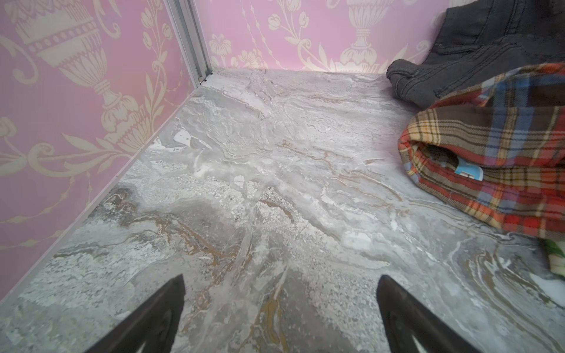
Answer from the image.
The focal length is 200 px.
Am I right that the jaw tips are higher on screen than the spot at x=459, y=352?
yes
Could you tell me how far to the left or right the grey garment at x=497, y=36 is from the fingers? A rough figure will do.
right: 31 cm
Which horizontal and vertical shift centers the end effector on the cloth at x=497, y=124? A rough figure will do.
right: 19 cm / up: 5 cm
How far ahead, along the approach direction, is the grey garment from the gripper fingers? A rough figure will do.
27 cm
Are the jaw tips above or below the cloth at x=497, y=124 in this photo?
below
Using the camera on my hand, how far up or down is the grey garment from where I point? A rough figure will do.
up: 13 cm
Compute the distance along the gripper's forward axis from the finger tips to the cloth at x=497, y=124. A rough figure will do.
10 cm
